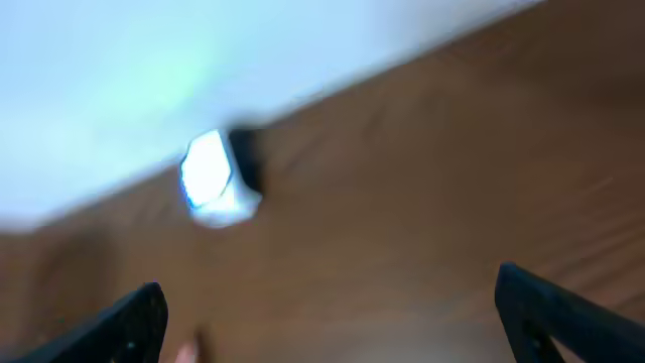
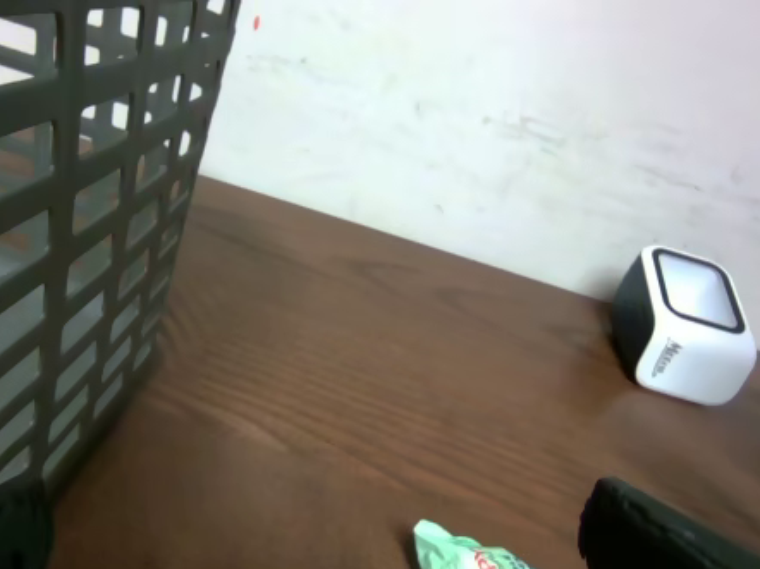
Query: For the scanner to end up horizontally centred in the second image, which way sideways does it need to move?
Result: Left
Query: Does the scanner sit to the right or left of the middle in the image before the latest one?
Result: Left
